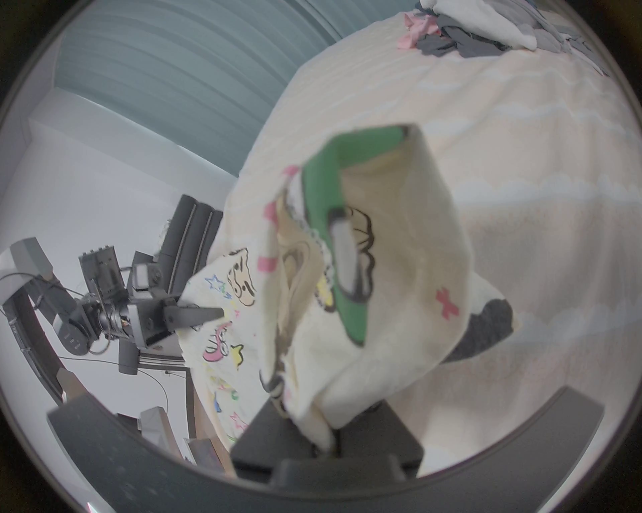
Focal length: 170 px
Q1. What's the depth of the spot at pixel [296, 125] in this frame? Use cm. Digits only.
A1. 29.9

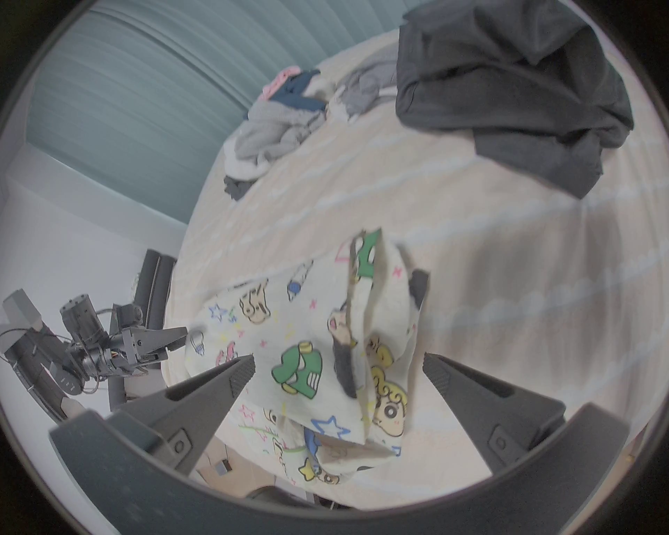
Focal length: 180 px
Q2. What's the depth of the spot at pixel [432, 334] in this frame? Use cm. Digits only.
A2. 12.7

